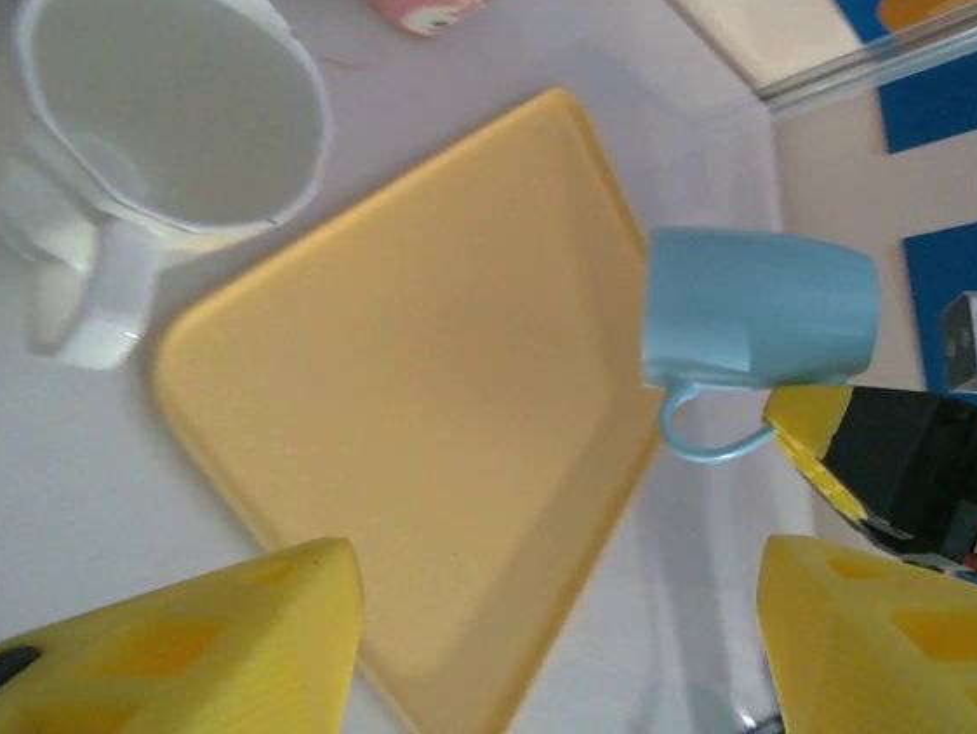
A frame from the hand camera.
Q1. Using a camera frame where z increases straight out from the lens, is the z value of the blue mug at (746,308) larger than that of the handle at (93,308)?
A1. yes

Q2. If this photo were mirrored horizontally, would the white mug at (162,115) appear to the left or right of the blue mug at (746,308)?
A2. right

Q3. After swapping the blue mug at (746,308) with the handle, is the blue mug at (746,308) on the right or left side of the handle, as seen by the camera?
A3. left

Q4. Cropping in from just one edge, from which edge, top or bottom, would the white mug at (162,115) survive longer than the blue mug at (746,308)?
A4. bottom

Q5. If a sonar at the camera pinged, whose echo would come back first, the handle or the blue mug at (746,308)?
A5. the handle

